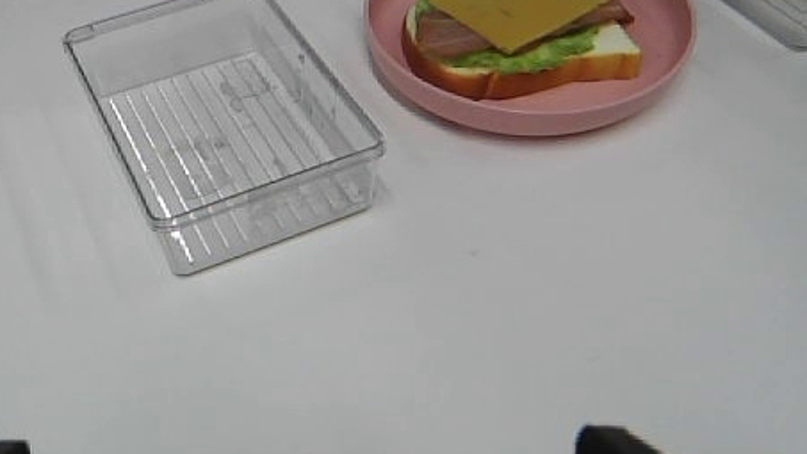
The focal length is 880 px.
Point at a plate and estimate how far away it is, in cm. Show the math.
Position in the image: (576, 107)
Opposite edges: (366, 30), (693, 30)
Apparent span = 693 − 366 = 327 px
Physical span ≈ 20.4 cm
Depth = focal length × physical span / apparent span = 880 × 20.4 / 327 = 54.9 cm
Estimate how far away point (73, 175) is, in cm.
53.3
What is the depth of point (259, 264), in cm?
47.9
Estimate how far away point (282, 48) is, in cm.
56.2
